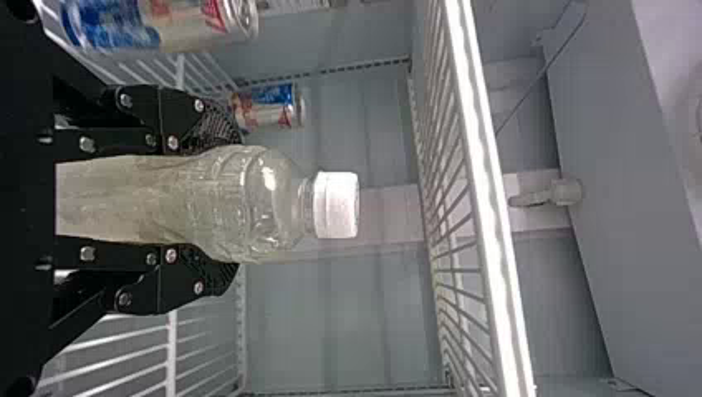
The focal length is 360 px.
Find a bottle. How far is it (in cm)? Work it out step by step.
Position in the image: (227, 200)
Opposite edges: (207, 151), (207, 253)
Apparent span = 253 - 151 = 102 px
Physical span ≈ 4.3 cm
Distance = focal length * physical span / apparent span = 360 * 4.3 / 102 = 15.2 cm
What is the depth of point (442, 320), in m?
0.476
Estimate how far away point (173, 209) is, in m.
0.141
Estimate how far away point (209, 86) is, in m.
0.505
